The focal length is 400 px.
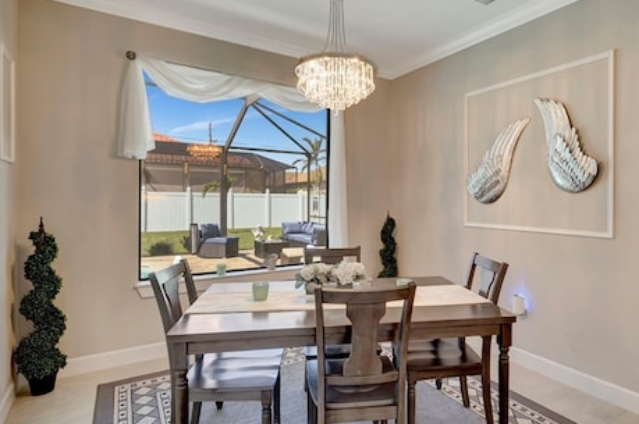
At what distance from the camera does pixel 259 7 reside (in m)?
3.37

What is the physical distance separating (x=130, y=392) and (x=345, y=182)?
274 cm

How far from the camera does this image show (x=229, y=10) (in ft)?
11.3

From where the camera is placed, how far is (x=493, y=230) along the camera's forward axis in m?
3.52

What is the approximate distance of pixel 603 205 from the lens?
265 centimetres

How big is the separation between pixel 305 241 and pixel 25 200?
2496 millimetres

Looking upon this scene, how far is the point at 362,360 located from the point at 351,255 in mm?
1377

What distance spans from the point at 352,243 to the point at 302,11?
8.21 ft

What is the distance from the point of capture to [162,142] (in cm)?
391

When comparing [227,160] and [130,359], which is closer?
[130,359]

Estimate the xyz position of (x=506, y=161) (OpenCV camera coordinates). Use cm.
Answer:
(161, -43, 332)

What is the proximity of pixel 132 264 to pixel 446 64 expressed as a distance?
3493mm

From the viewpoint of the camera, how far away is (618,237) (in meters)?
2.57

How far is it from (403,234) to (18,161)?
11.8ft

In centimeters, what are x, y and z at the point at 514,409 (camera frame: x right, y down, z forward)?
(129, 130, 260)

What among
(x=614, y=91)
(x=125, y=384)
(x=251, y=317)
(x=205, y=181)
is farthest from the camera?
(x=205, y=181)

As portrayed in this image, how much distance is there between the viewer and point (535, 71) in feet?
10.1

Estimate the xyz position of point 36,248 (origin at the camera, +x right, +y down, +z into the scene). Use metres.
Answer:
(-1.90, 0.24, 2.96)

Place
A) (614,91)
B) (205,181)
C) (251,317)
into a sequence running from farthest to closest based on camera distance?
(205,181) > (614,91) > (251,317)

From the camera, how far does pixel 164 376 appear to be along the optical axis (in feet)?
10.7

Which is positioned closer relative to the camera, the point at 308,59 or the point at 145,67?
the point at 308,59

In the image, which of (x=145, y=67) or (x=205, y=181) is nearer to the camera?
(x=145, y=67)

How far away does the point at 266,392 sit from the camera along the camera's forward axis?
204 cm
